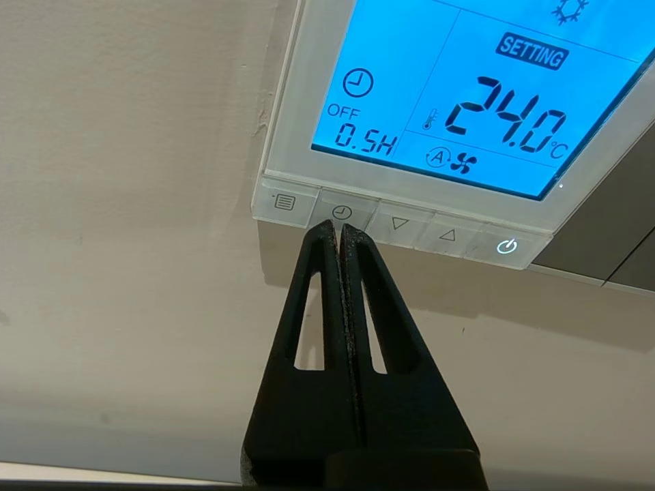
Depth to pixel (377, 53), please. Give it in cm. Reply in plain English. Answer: The camera is 9.5 cm from pixel (377, 53).
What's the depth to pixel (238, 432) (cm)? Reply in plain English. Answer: Around 24.8 cm.
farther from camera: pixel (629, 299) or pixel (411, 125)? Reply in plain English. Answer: Pixel (629, 299) sits farther back.
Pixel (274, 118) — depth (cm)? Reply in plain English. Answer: Roughly 10.4 cm.
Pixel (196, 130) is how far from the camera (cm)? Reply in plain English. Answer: Its depth is about 12.2 cm.
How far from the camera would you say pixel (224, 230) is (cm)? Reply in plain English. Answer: That's 14.6 cm.
